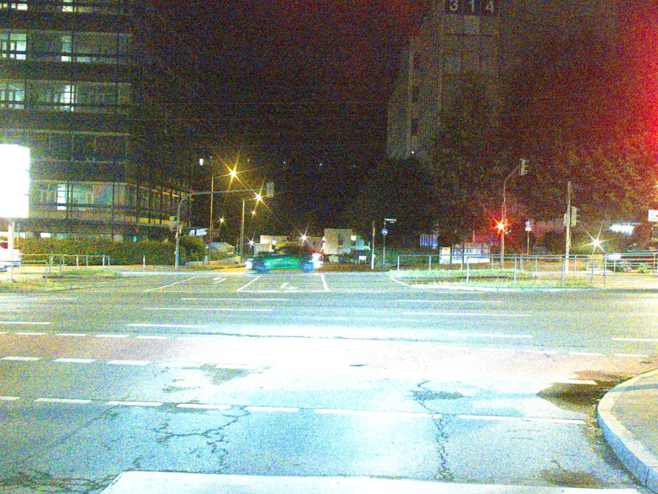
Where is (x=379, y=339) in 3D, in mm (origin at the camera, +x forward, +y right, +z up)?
(12516, 871, -1515)

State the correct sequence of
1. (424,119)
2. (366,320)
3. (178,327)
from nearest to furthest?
(178,327)
(366,320)
(424,119)

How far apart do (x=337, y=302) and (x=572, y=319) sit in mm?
6255

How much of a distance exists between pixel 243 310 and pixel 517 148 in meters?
41.5

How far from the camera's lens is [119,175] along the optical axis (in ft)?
194

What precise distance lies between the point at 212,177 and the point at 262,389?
61.8 meters

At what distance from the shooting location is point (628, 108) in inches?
2261

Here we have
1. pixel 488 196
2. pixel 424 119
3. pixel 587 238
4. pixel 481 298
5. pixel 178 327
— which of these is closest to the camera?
pixel 178 327

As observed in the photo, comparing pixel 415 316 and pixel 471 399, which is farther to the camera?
pixel 415 316

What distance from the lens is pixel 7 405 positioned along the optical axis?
6948 mm

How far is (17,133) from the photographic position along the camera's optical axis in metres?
60.1

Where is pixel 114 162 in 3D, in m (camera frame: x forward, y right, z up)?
(59.44, -17.20, 6.44)

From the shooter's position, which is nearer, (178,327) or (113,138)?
(178,327)

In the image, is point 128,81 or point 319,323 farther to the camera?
point 128,81

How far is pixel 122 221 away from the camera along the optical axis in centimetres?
5922

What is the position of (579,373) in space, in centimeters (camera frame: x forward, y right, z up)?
(933, 326, -156)

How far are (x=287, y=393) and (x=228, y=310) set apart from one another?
935 centimetres

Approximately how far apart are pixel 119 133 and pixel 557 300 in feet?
155

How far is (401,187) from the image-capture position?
5815cm

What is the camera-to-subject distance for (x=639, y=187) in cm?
4916

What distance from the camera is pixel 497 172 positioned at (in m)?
50.1

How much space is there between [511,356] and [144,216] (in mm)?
57451

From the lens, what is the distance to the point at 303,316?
1575 cm
